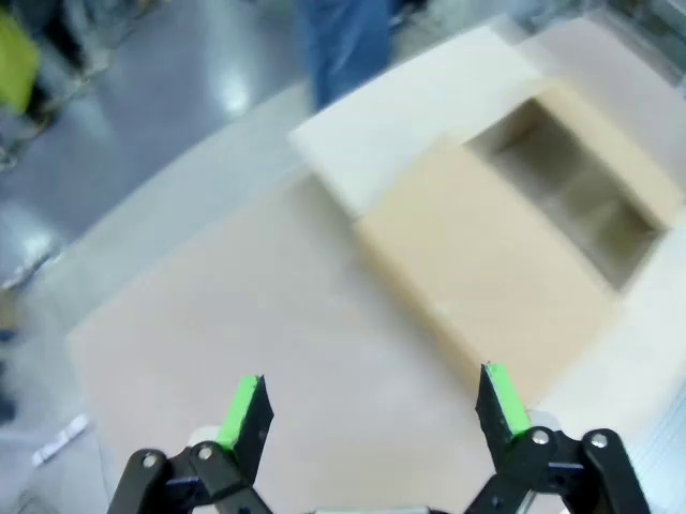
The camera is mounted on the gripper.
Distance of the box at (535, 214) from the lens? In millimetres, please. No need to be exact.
Approximately 309 mm
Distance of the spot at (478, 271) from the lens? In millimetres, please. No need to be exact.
Approximately 330 mm
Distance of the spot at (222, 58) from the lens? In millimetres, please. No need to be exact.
Approximately 1918 mm
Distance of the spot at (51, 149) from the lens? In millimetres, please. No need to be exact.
Approximately 1840 mm
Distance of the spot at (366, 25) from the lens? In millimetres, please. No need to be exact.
Approximately 968 mm
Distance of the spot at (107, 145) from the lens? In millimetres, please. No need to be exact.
Approximately 1787 mm
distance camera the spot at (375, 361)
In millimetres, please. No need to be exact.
Approximately 435 mm
